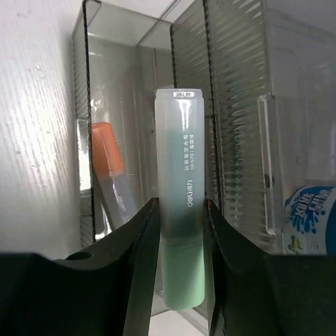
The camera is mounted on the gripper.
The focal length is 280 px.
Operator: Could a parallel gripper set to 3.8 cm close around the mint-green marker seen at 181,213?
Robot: yes
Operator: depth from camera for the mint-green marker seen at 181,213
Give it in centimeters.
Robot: It's 13.8 cm away.
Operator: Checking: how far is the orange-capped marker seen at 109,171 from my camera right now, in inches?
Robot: 9.2 in or so.
